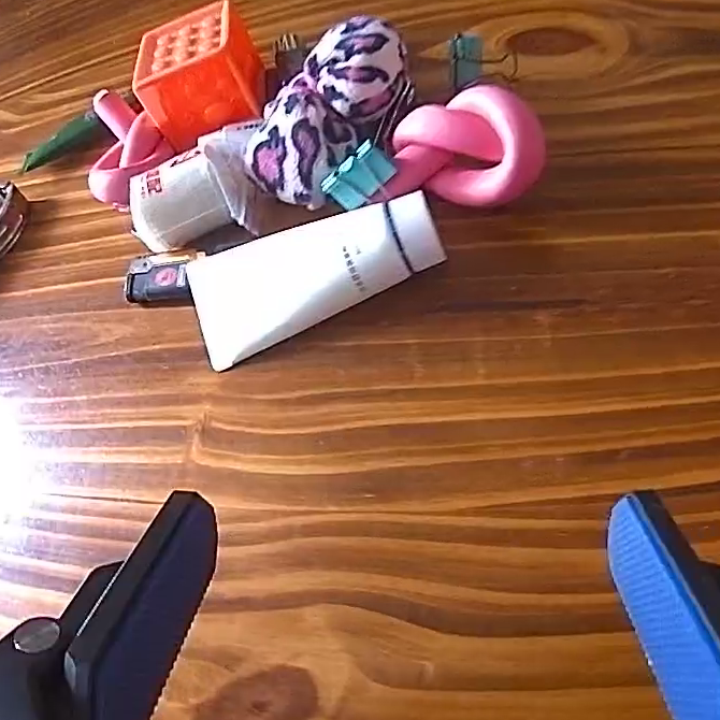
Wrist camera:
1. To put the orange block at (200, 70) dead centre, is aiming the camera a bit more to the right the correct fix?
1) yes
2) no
2
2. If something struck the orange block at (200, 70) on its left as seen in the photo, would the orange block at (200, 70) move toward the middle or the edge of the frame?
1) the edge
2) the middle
2
